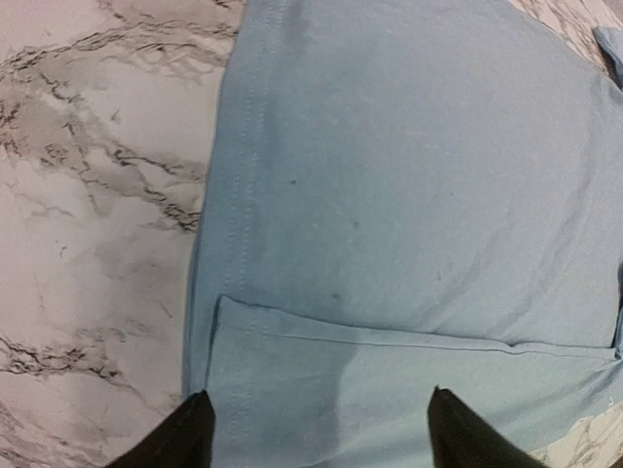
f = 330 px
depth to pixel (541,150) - 19.7 centimetres
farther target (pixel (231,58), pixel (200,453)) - pixel (231,58)
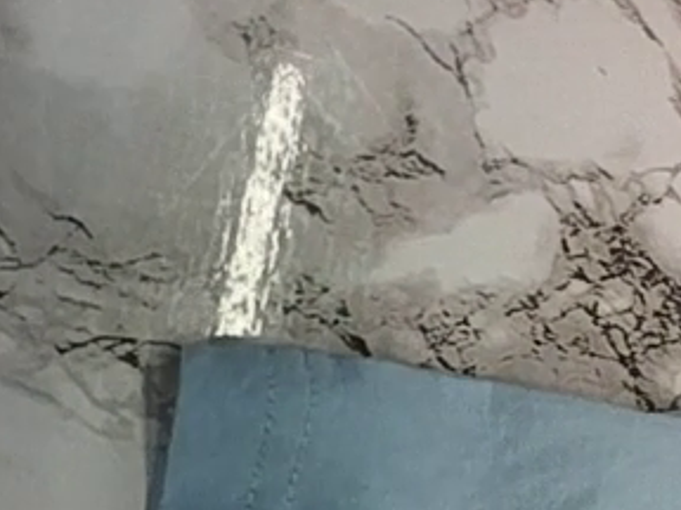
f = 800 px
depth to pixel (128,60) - 13.0 centimetres
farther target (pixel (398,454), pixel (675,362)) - pixel (675,362)
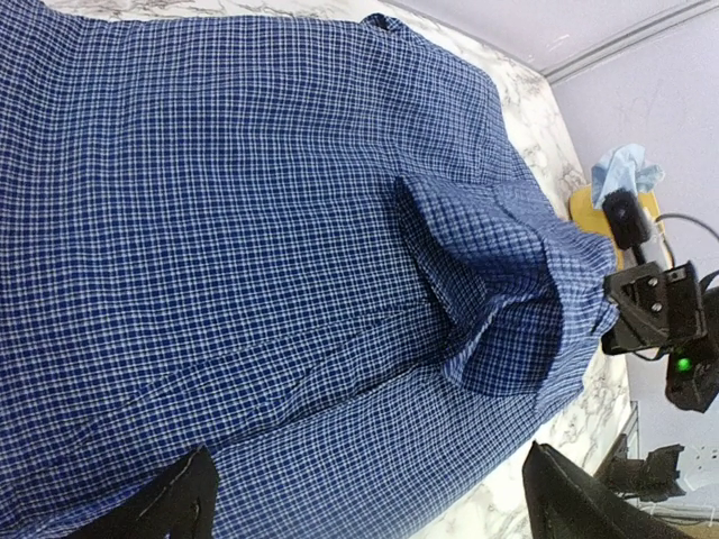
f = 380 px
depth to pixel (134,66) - 19.7 centimetres
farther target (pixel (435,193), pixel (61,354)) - pixel (435,193)
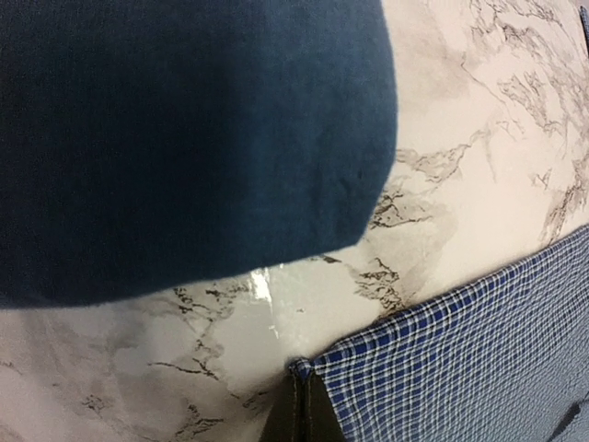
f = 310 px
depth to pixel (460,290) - 12.0 centimetres
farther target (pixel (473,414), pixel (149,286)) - pixel (473,414)
